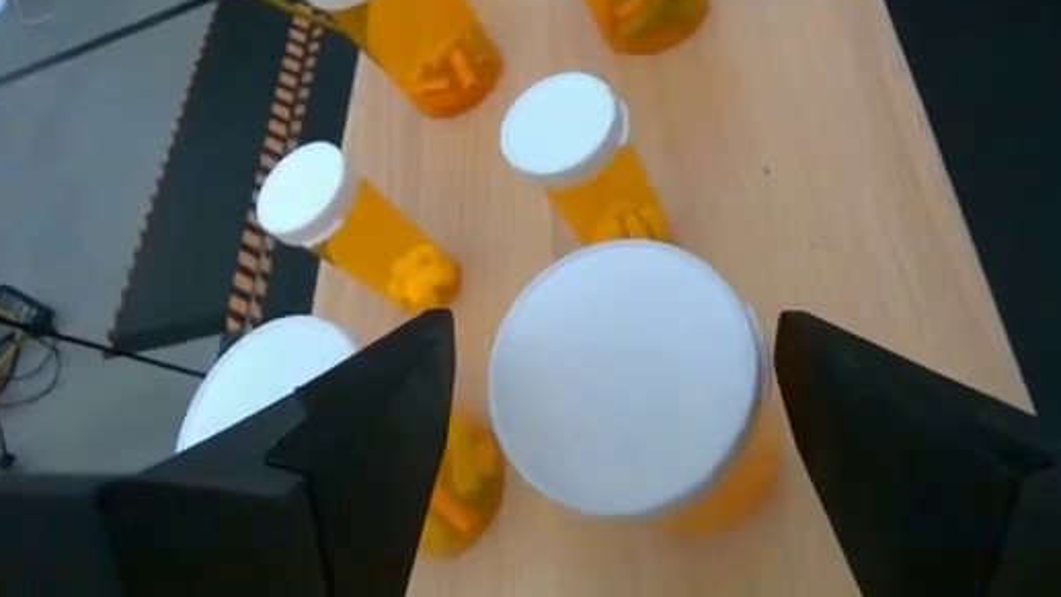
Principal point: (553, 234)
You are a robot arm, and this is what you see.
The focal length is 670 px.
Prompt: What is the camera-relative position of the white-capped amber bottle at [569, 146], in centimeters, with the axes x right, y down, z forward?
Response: [0.3, -1.8, 13.7]

